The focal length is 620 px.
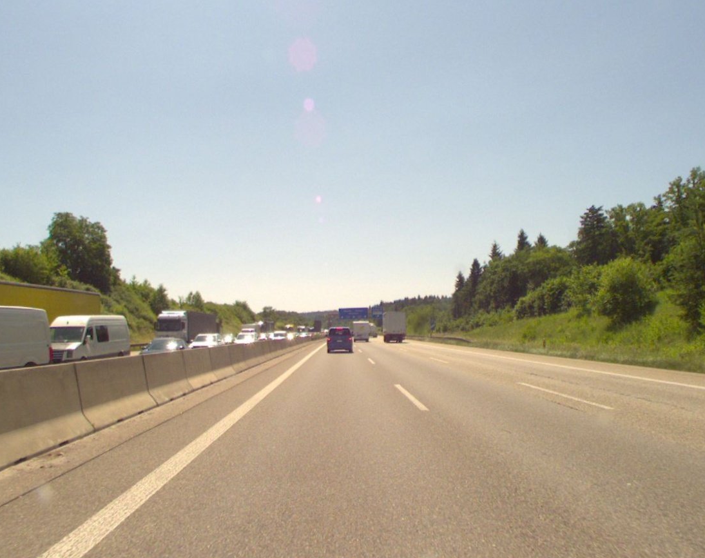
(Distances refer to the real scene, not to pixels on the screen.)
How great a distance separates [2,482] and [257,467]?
268 cm

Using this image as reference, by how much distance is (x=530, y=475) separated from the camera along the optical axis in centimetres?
631

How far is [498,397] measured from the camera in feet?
45.5

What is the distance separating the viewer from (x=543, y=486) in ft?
19.4

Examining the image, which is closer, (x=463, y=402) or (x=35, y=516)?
(x=35, y=516)

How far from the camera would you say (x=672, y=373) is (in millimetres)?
20477

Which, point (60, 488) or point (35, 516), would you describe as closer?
point (35, 516)

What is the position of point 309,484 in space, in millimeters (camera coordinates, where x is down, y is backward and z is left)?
(2017, -6055, 450)

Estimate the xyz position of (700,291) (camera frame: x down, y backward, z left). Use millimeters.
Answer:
(684, -30835, -16661)

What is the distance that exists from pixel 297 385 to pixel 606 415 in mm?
9371

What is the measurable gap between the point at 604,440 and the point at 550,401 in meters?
4.87

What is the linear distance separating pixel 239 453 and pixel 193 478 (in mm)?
1322

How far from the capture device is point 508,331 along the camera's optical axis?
63.5 metres

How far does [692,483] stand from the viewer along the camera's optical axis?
5999mm

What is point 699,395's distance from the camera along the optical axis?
13.9 metres

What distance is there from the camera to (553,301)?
2788 inches

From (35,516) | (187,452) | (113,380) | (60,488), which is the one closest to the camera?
(35,516)

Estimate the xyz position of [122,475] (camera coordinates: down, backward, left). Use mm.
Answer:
(2092, -6501, 2504)

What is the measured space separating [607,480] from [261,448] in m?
4.12

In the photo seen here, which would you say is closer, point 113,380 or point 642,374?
point 113,380

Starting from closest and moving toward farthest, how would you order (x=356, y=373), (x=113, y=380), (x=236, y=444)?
1. (x=236, y=444)
2. (x=113, y=380)
3. (x=356, y=373)

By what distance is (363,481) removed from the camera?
6.16 m

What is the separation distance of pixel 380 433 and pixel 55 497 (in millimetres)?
4694
